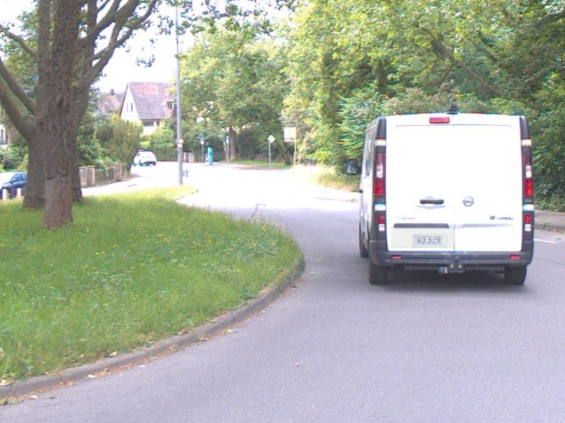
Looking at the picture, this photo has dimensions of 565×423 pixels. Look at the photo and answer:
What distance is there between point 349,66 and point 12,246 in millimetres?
34180

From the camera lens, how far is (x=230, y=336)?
9601 mm

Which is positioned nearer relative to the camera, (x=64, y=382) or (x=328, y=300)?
(x=64, y=382)

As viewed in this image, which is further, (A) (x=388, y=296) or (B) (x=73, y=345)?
(A) (x=388, y=296)

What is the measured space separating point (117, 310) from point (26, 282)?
2177 millimetres

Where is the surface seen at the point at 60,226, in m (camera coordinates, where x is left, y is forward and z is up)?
(3.64, 18.57, -0.24)

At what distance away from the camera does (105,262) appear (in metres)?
12.5

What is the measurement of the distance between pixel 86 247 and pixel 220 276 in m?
3.71

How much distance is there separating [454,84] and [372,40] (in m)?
3.91

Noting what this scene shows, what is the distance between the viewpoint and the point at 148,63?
32.7m

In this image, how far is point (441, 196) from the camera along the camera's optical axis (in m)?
12.3

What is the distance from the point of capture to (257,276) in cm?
1189

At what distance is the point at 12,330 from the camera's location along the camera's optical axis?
7915 mm

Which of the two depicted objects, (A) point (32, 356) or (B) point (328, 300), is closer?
(A) point (32, 356)

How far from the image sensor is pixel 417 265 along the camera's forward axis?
12642mm

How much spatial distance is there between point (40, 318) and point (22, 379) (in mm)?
1426

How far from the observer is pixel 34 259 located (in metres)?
13.1

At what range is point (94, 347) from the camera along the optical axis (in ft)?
27.2

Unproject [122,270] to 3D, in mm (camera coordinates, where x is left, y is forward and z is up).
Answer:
(1773, 12537, -625)

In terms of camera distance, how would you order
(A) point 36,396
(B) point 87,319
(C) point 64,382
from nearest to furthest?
(A) point 36,396 < (C) point 64,382 < (B) point 87,319

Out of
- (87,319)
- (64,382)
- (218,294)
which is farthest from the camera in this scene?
(218,294)

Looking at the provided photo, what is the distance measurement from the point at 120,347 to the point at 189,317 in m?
1.24

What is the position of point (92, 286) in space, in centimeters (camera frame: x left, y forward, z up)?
(190, 1133, -71)
